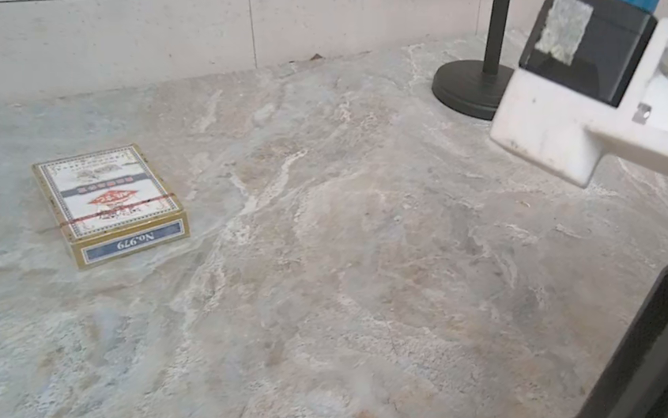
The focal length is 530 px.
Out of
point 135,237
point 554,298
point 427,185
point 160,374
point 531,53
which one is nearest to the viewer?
point 531,53

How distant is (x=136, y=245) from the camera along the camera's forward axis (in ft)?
1.11

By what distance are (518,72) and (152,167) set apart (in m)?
0.28

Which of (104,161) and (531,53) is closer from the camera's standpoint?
(531,53)

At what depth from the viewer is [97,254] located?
1.084 ft

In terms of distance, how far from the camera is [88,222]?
33.4 centimetres

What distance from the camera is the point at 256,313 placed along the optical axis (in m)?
0.30

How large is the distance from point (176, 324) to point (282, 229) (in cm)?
8.5

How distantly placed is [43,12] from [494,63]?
1.227 feet

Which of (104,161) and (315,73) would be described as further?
(315,73)

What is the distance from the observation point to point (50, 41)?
48.6 centimetres

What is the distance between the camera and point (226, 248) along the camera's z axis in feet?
1.11

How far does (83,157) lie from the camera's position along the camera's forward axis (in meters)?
0.39

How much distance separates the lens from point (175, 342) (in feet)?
0.94

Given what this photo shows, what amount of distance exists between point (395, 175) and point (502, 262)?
0.368 ft

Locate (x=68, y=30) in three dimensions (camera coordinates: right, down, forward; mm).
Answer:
(-192, -128, 488)

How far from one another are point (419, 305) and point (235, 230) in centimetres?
12.3

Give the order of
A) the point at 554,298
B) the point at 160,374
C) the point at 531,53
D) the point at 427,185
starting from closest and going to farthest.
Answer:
the point at 531,53 < the point at 160,374 < the point at 554,298 < the point at 427,185

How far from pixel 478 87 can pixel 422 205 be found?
0.19 meters

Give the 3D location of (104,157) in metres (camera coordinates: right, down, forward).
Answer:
(-0.135, -0.029, 0.387)

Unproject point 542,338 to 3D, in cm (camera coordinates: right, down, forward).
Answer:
(11.6, 6.8, 27.4)

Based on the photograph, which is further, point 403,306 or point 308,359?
point 403,306

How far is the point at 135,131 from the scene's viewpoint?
17.68 inches
